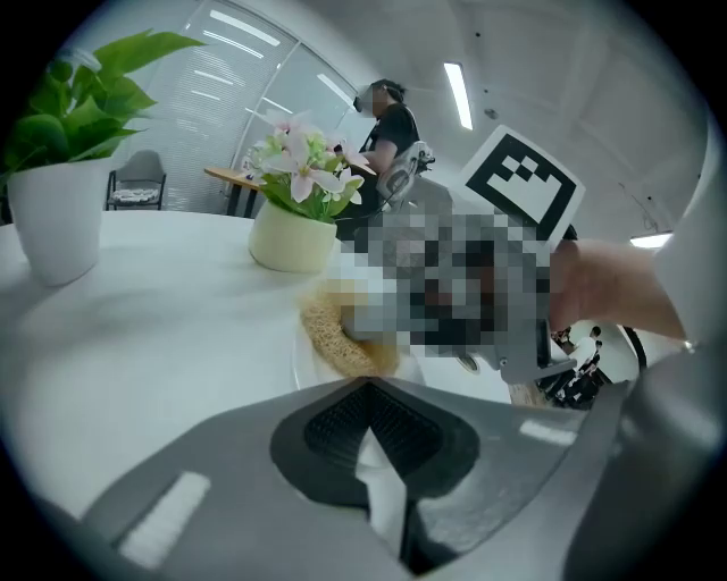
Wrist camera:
How far does pixel (414,316) lie from the point of view of this shot?
=> 117mm.
How far does pixel (476,390) lie from the point of view of this shot?
=> 190mm.
How far does pixel (449,180) lie from the point of view of this shot?
=> 2585mm.
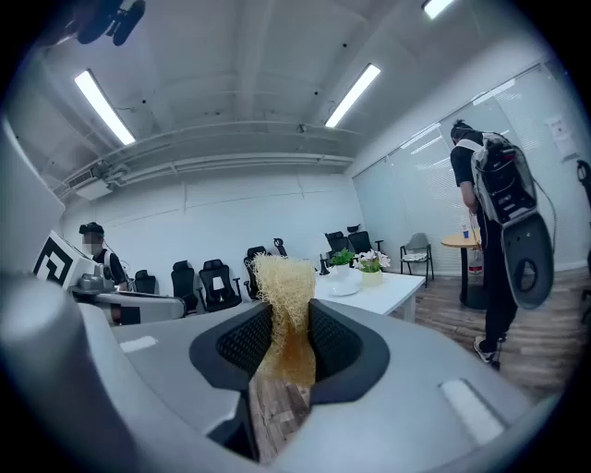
How far does pixel (367,210) lie from the point of view of this shot?
=> 2998mm.
How far does pixel (260,115) lie from the point of view of this shot?
=> 2264mm.
How far does pixel (388,127) lie from the point of view of this shot?
=> 1912mm.
